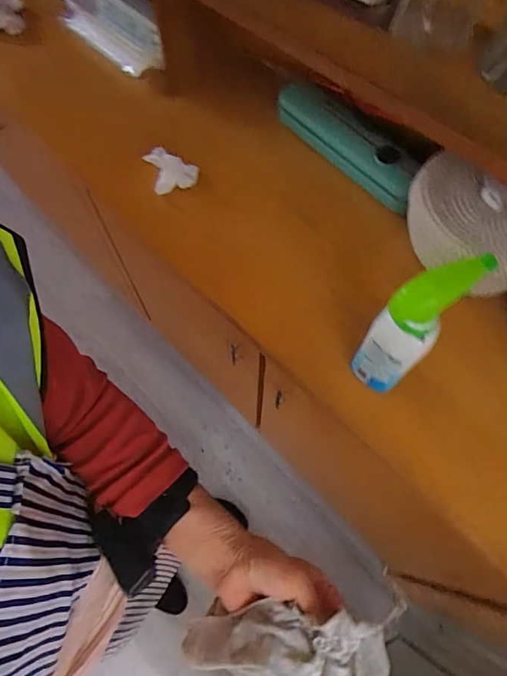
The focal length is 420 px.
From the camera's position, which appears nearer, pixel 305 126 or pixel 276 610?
pixel 276 610

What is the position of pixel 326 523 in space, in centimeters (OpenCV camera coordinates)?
(20.9, 53.7, 122.0)

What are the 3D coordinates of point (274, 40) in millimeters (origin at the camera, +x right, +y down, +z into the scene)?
(28, -389, 551)

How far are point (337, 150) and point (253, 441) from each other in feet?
2.783

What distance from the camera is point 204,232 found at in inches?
29.78

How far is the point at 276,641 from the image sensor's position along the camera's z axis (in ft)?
1.039

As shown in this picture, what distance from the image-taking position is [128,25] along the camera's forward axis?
2.609 ft

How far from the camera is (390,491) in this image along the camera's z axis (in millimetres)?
1128

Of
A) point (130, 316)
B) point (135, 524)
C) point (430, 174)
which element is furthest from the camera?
point (130, 316)

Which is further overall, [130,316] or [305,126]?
[130,316]

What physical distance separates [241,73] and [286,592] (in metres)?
0.878

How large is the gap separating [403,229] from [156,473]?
526mm

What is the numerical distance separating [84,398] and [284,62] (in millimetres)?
700

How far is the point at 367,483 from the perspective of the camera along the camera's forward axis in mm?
1153

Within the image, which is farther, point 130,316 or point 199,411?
point 130,316

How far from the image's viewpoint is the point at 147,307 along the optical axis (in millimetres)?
1201

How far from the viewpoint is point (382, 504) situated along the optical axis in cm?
115.1

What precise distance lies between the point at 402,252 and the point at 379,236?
51 millimetres

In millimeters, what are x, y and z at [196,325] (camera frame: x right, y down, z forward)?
(-155, -32, 1141)

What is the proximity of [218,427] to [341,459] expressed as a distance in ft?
1.255

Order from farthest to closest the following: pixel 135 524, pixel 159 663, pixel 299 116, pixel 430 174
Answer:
pixel 159 663 → pixel 299 116 → pixel 430 174 → pixel 135 524

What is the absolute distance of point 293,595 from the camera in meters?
0.330

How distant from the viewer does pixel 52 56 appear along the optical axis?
94.5 centimetres
